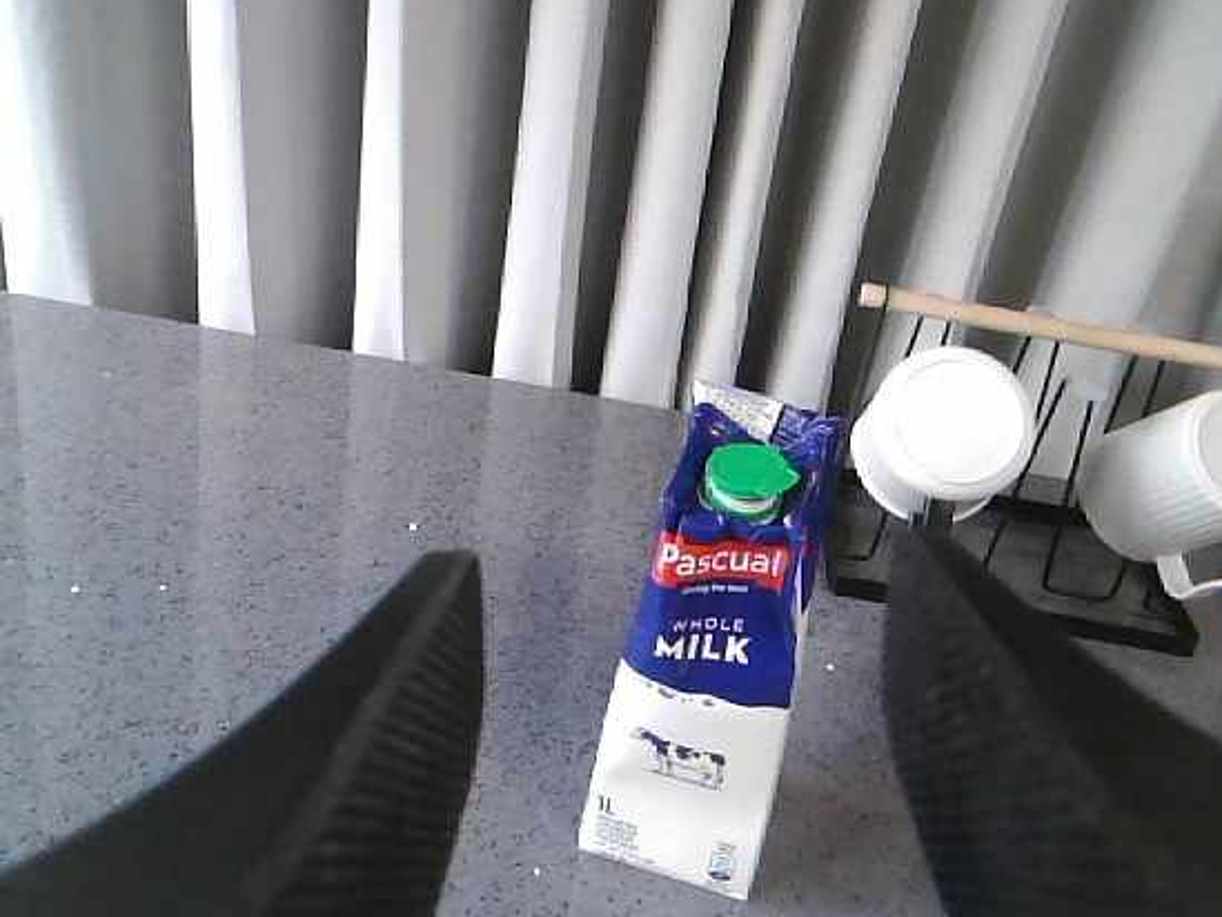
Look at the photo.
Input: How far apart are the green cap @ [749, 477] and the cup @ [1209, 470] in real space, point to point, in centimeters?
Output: 31.8 centimeters
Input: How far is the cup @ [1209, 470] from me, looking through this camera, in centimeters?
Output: 59.3 centimeters
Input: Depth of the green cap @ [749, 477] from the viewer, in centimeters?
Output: 40.3 centimeters
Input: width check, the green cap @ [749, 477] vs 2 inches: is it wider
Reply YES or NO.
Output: NO
